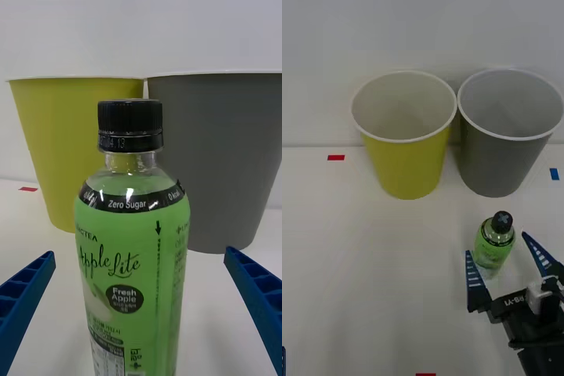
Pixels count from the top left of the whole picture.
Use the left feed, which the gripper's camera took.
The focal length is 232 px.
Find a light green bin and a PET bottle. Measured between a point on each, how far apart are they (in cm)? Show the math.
Light green bin: pixel (70, 155), depth ≈ 31.0 cm
PET bottle: pixel (132, 258), depth ≈ 10.3 cm
Gap in the image plane ≈ 11.7 cm
Depth gap = 31.0 − 10.3 = 20.7 cm
Total distance = √(gap in the image plane² + depth gap²) = √(11.7² + 20.7²) = 23.8 cm
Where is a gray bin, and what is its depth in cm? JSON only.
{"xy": [226, 164], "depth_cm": 26.1}
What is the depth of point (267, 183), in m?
0.291
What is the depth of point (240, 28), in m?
0.358
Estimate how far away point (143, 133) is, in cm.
9.9
